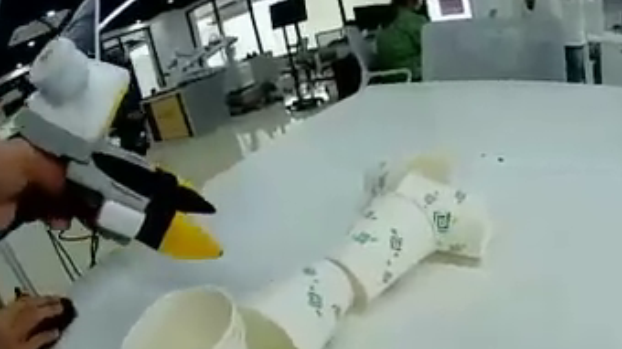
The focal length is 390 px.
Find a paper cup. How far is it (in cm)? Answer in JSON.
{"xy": [291, 318], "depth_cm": 24.3}
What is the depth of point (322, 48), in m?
4.615
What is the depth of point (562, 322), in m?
0.259
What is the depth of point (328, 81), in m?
4.753
